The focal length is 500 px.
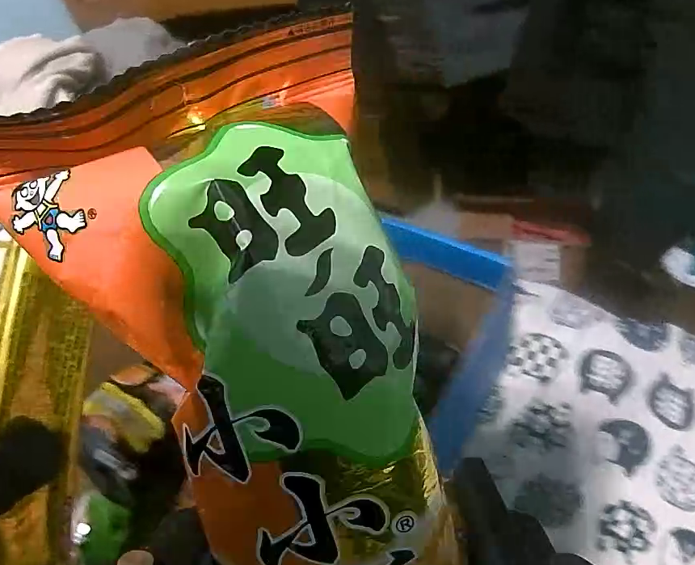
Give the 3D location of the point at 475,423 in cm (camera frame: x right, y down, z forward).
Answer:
(7.9, 8.5, 29.1)

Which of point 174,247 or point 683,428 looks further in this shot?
point 683,428

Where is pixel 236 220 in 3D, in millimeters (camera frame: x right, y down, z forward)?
(-16, -9, 70)

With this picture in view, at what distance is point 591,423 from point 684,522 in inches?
3.54

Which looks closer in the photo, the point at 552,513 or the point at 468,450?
the point at 552,513

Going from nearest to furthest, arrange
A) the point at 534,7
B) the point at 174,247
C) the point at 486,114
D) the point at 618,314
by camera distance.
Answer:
the point at 174,247 < the point at 618,314 < the point at 534,7 < the point at 486,114

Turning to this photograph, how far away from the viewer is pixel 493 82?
52.2 centimetres

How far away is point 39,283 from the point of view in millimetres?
124

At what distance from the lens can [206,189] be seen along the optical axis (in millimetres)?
71

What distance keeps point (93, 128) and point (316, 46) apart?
0.139ft

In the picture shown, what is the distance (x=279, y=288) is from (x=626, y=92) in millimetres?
529

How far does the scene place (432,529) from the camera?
79 mm

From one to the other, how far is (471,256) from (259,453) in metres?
0.191

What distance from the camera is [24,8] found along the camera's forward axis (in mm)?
835

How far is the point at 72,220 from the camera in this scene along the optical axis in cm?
7.5

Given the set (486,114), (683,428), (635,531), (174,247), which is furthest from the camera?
(486,114)

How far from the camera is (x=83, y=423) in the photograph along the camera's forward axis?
26.2 cm

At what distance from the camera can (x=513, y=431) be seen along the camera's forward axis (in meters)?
0.287

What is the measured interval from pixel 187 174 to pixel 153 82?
22mm

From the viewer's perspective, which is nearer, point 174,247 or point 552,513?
point 174,247

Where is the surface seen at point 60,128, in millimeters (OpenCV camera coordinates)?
(-51, -29, 76)

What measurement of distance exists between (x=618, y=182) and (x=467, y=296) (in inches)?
8.44

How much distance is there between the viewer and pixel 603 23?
0.411m
